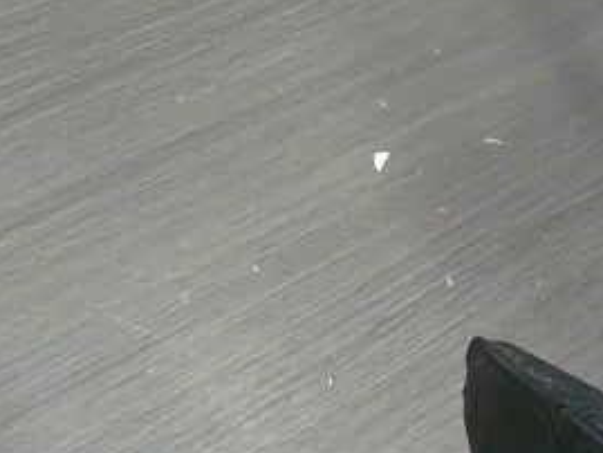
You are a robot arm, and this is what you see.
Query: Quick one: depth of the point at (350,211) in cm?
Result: 43.4 centimetres
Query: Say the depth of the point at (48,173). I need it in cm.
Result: 37.5 centimetres
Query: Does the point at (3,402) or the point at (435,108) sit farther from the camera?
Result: the point at (435,108)
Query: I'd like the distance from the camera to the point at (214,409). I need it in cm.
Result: 38.3 centimetres
